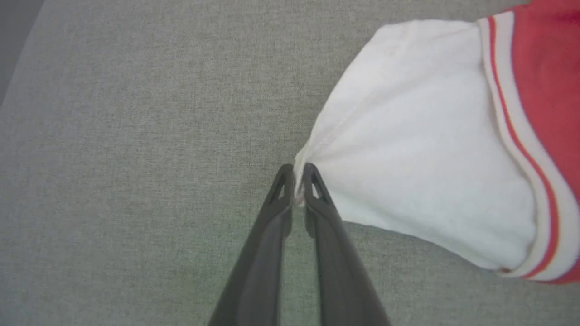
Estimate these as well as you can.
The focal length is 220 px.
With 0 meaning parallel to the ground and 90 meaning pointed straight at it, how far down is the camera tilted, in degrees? 81°
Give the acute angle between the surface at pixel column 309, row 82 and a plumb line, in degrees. 90°
